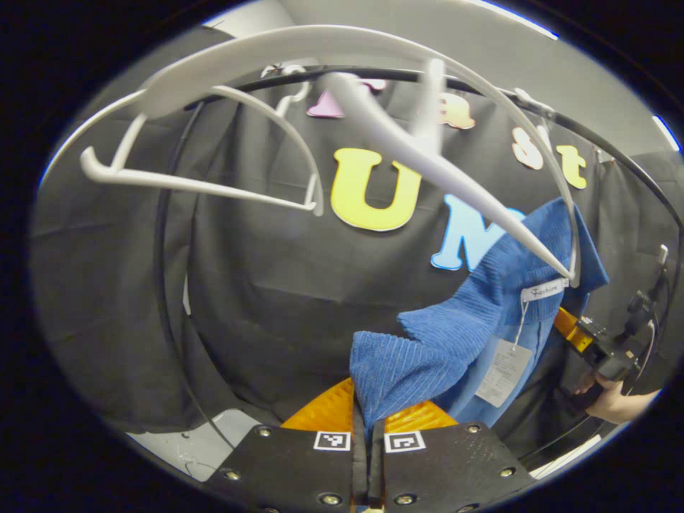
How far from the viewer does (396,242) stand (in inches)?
27.99

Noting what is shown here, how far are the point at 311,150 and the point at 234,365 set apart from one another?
1.08 m

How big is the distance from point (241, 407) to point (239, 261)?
1.00 meters

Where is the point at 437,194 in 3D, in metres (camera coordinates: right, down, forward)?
(0.324, -0.245, 0.710)

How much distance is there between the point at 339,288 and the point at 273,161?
0.59 m

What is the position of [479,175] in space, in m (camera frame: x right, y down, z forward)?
(0.516, -0.359, 0.705)

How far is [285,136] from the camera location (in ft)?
2.53

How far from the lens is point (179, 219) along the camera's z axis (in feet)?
2.31

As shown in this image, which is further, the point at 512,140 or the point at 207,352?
the point at 207,352

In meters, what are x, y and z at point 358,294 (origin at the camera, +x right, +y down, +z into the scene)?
(0.050, 0.138, 0.714)

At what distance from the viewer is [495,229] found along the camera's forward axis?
27.46 inches

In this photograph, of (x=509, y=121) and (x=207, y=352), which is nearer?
(x=509, y=121)

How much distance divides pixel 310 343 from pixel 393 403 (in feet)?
2.39

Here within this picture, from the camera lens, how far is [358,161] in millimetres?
739

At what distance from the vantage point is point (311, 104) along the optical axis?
0.75m

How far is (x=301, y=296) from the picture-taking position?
28.73 inches

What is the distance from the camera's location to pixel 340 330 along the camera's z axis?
0.73 m

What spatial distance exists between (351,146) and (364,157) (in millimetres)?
85

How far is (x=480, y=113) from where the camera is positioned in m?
0.64

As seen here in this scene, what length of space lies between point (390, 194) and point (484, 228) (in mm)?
378
